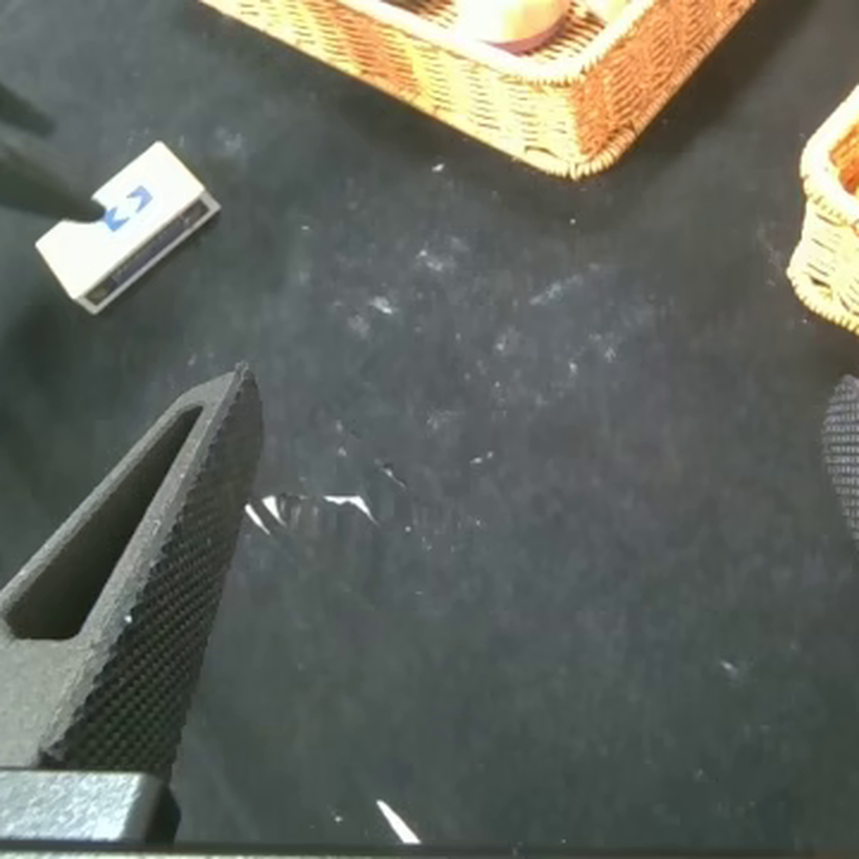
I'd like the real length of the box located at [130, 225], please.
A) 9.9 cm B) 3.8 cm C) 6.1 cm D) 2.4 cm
A) 9.9 cm
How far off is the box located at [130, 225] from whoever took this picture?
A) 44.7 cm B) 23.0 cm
A) 44.7 cm
